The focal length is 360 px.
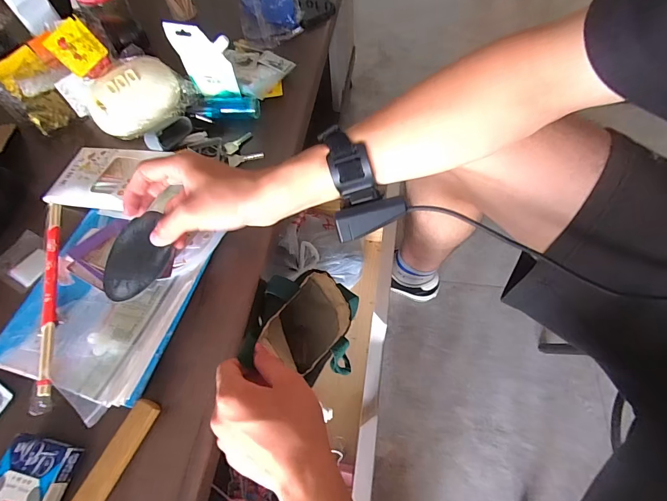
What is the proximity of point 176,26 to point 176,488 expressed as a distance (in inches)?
21.10

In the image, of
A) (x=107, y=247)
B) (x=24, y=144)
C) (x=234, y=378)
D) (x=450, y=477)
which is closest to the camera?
(x=234, y=378)

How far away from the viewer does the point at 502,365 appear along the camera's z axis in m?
0.760

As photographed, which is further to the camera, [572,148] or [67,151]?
[67,151]

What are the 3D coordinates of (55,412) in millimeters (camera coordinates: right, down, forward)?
(-274, 159, 352)

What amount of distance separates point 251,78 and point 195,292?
0.342 m

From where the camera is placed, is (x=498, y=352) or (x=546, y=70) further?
(x=498, y=352)

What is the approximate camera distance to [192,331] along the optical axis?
0.397 metres

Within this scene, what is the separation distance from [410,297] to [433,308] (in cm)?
5.9

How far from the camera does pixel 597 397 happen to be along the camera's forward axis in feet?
2.368

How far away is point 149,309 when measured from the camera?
39.6cm

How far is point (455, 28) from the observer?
1450 mm

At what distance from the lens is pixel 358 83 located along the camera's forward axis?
116.9 centimetres

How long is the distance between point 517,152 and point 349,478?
43.9 cm

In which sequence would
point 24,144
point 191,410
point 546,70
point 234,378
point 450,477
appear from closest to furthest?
point 546,70 < point 234,378 < point 191,410 < point 24,144 < point 450,477

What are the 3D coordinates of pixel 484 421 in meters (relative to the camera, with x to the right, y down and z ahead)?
(0.301, 0.341, 0.715)

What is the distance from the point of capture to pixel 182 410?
356mm

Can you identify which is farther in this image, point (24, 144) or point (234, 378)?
point (24, 144)

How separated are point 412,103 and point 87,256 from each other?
0.389 meters

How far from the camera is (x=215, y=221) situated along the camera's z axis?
0.322 m

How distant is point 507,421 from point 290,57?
0.791 m

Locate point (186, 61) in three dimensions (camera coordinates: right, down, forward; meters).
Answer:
(-0.209, -0.270, 0.511)

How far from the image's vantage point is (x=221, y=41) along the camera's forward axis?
18.73 inches
